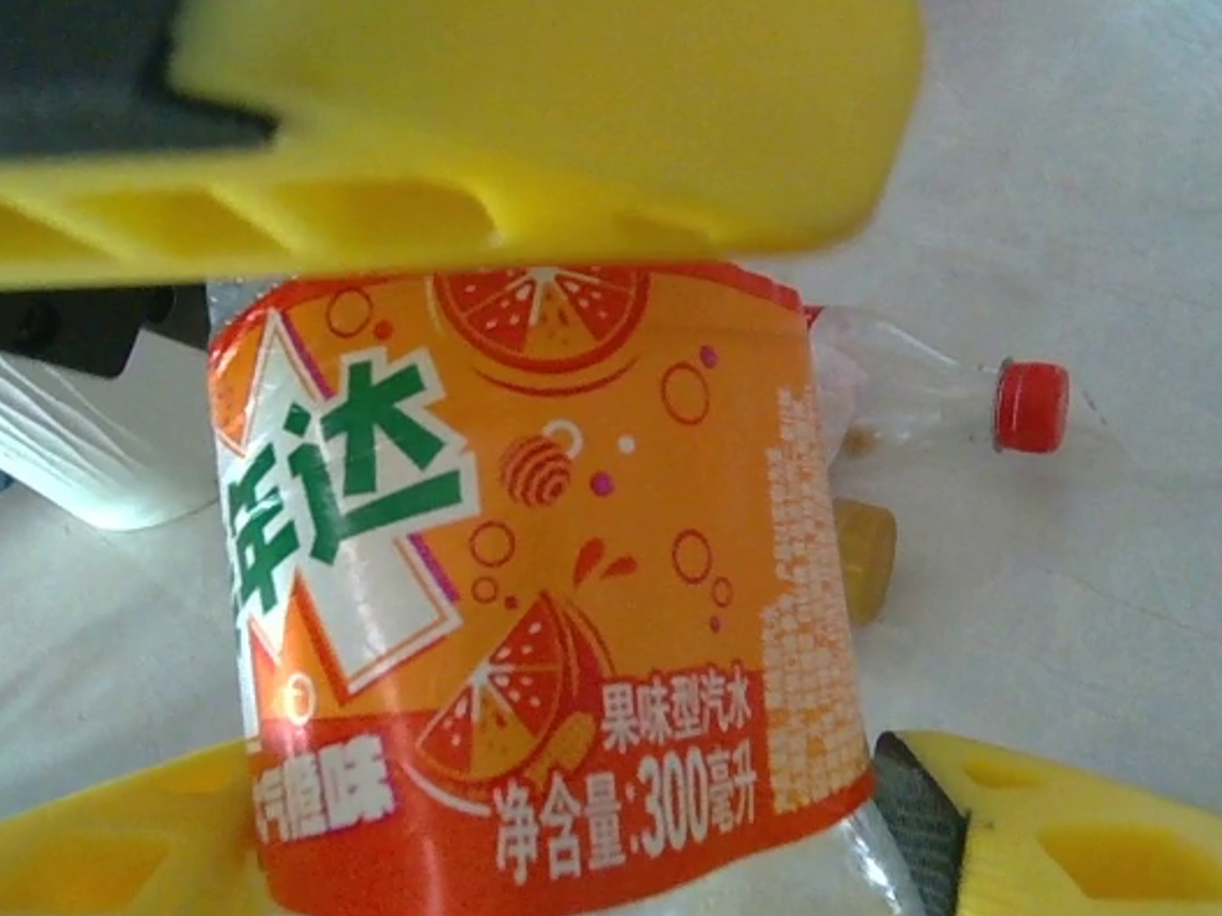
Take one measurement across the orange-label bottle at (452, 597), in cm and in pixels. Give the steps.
True span ≈ 5.0 cm
Endpoints: (239, 619), (836, 558)
Apparent span = √((836 - 239)² + (619 - 558)²) = 600 px
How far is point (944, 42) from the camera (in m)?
0.51
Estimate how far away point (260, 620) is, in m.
0.07
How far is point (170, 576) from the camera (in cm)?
48.3
